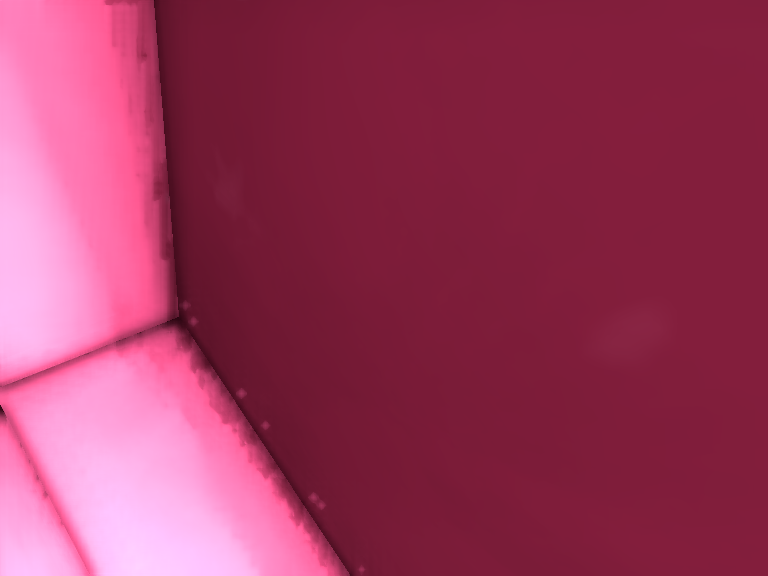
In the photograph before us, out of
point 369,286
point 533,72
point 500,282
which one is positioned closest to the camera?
point 533,72

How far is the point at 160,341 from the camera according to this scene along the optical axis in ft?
1.16

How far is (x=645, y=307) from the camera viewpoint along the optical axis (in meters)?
0.06

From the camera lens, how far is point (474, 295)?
8.6cm

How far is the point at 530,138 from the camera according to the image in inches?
2.47

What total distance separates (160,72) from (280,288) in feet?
0.46

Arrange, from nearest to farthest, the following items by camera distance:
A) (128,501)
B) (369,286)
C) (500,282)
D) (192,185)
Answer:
(500,282) < (369,286) < (192,185) < (128,501)

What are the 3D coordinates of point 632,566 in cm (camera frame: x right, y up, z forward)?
(7.9, -8.9, 8.8)

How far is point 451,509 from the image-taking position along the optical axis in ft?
0.46

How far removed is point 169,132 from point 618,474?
276 millimetres

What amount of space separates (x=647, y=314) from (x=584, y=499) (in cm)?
6.9

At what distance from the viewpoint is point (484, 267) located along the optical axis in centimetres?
8.1

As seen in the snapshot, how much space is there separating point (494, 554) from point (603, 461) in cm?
9.3

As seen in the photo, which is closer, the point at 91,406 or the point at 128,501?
the point at 128,501

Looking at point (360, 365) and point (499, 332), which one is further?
point (360, 365)

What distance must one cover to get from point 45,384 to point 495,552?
0.43 m

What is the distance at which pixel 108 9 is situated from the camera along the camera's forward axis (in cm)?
12.7

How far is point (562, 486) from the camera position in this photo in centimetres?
9.3

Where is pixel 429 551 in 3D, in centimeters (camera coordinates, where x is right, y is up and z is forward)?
(2.9, -16.6, 17.3)

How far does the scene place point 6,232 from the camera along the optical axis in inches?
6.74

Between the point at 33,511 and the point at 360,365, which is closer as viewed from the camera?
the point at 360,365

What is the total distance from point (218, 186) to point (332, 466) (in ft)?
0.73

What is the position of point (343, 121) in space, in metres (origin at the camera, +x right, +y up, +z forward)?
(-0.014, 0.056, 0.092)
